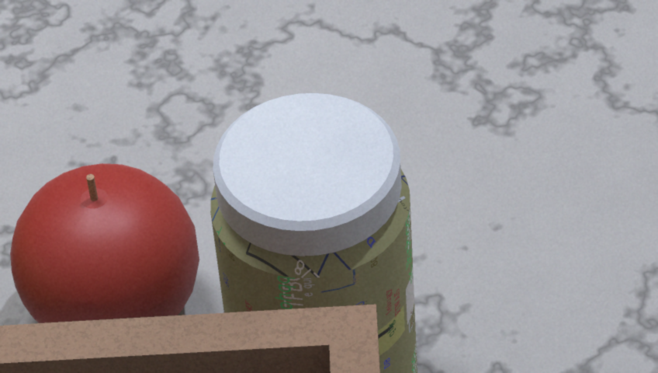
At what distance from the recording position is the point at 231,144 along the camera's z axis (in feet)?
2.31

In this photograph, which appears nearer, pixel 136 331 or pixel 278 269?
pixel 136 331

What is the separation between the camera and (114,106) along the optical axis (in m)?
0.88

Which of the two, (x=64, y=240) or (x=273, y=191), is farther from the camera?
(x=64, y=240)

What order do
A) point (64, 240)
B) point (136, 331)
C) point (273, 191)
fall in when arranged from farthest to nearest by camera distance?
1. point (64, 240)
2. point (273, 191)
3. point (136, 331)

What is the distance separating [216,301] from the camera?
810mm

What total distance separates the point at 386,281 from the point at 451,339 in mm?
90

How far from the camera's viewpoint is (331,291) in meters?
0.70

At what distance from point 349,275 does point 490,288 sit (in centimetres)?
12.2

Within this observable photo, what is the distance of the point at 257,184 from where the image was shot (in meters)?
0.69

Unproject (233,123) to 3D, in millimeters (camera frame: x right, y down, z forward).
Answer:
(-28, -19, 710)

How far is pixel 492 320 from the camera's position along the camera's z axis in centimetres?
79.8

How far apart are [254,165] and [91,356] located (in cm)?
8.6

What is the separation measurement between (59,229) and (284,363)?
0.466ft

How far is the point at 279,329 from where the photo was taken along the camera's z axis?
646 millimetres

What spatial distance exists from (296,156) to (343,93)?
0.582 feet

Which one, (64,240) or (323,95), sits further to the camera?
(64,240)

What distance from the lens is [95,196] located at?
765mm

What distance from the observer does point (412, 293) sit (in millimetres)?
737

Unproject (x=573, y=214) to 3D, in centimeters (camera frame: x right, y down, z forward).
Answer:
(8.5, 1.0, 82.8)

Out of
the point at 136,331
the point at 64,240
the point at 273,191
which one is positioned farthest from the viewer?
the point at 64,240

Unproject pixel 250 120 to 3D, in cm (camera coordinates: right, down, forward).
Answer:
(-2.3, -2.0, 71.0)

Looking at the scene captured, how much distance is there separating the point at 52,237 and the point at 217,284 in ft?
0.24
